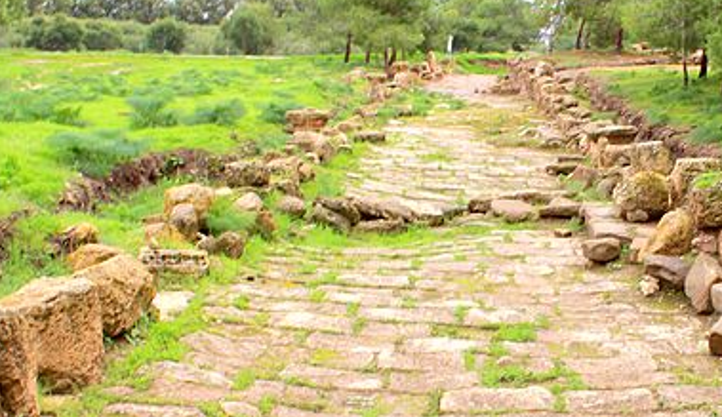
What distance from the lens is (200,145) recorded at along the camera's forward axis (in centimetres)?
1607

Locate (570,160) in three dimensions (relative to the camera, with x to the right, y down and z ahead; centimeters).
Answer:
(378, -87, 1897)

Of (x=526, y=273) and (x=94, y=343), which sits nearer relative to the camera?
(x=94, y=343)

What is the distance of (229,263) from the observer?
10.8 meters

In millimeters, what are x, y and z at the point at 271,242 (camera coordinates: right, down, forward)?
(-1015, 402, 12394)

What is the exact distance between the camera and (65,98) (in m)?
21.5

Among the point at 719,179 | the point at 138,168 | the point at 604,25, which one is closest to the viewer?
the point at 719,179

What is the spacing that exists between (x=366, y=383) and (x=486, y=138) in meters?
16.6

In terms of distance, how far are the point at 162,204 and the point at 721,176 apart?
6253mm

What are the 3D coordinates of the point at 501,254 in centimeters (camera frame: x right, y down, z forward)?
(162, 52, 1214)

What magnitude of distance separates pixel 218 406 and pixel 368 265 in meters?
5.06

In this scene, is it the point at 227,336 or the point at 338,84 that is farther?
the point at 338,84

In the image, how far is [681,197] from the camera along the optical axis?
1202 cm

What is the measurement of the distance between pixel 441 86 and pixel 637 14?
15614 mm

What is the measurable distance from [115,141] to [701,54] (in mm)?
17154

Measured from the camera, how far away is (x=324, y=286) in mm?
10523

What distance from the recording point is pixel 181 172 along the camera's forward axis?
49.3 ft

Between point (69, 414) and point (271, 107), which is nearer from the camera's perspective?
point (69, 414)

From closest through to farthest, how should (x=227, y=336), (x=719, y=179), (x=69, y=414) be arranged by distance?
(x=69, y=414)
(x=227, y=336)
(x=719, y=179)

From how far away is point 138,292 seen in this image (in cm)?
821

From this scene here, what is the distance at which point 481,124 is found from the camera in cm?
2633

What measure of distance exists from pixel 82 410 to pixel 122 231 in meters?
4.52

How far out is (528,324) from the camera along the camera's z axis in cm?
900
